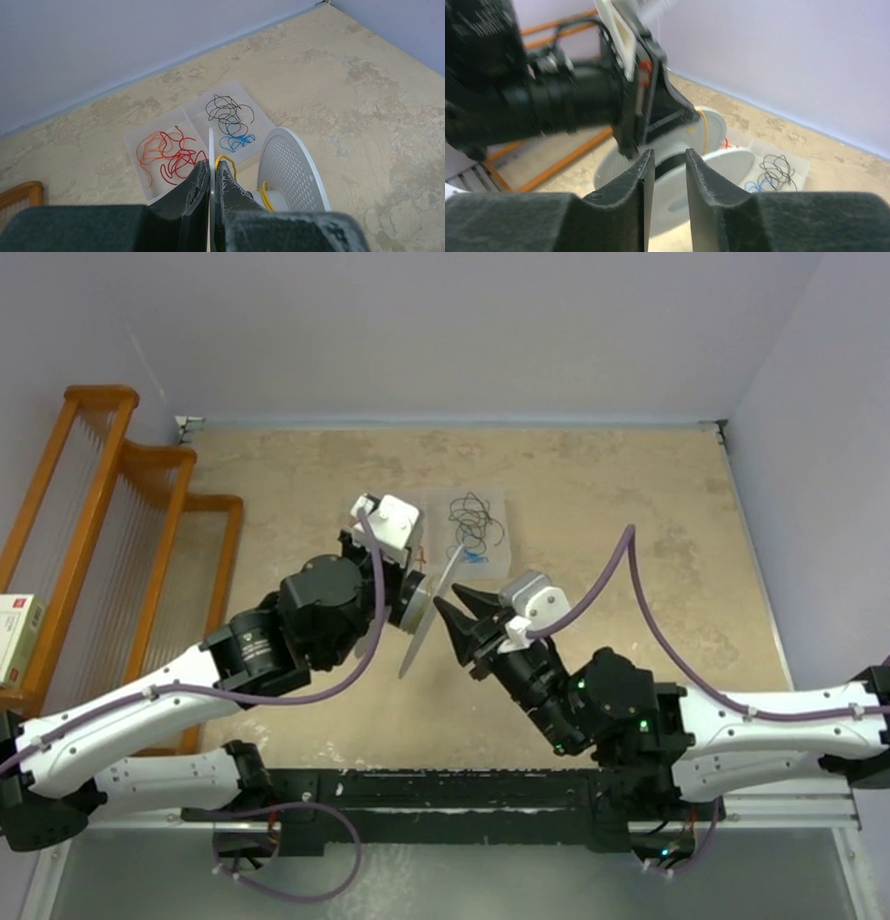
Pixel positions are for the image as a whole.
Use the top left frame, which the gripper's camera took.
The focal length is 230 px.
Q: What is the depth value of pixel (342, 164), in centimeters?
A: 46.4 centimetres or so.
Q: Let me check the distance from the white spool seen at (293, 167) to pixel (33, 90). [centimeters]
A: About 69.7 centimetres apart.
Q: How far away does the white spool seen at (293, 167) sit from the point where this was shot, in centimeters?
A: The depth is 17.3 centimetres.
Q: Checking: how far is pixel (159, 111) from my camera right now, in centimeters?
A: That's 58.8 centimetres.
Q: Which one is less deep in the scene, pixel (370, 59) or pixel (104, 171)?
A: Should be pixel (104, 171).
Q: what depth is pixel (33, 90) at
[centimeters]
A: About 58.0 centimetres from the camera.
